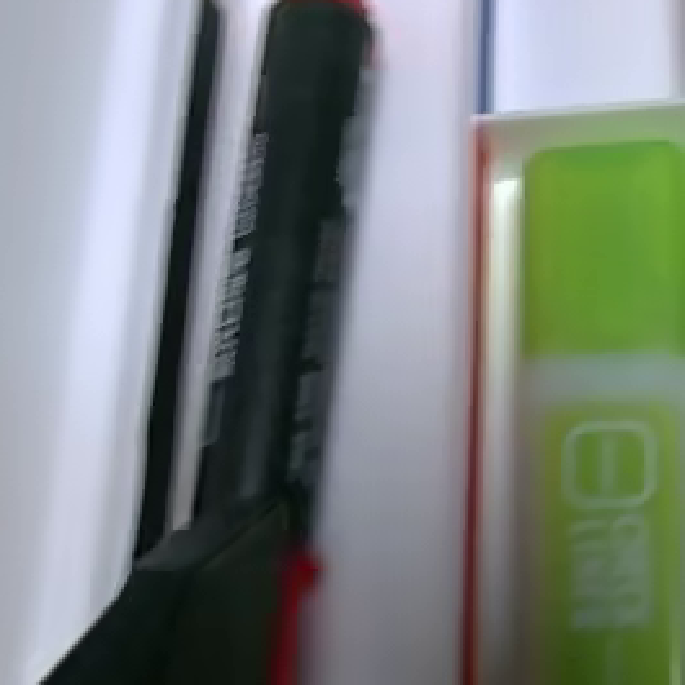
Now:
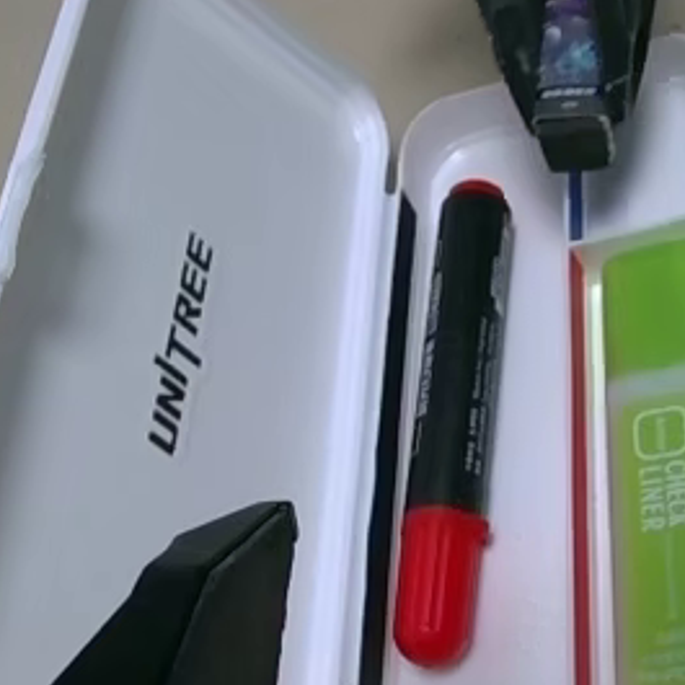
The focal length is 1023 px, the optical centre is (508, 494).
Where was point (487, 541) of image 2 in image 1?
[316, 588]
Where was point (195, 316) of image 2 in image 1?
out of view
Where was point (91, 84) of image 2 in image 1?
out of view
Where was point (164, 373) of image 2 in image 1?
out of view
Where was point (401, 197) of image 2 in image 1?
out of view
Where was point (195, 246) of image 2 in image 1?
out of view
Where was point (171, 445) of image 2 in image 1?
out of view
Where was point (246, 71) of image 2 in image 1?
out of view
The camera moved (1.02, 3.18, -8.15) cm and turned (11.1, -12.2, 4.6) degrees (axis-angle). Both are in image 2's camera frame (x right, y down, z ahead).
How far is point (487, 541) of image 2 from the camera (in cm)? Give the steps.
In image 1: (316, 588)
Lens distortion: small
Without the rotation = (316, 588) rotated by (-11.1, 12.2, -4.6) degrees = (550, 798)
Disparity in y = 798 - 541 = 257 px
Pixels from centre = 798 - 494 = 304 px
Depth = (focal length * move down - pixels from centre * move ahead) / disparity = (1023 * 3.18 - 304 * (-8.15)) / 257 = (3253.14 - (-2477.6)) / 257 = 5730.74 / 257 = 22.3 cm
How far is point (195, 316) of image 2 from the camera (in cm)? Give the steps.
In image 1: out of view, so can't triangulate
Depth ≈ 21.3 cm
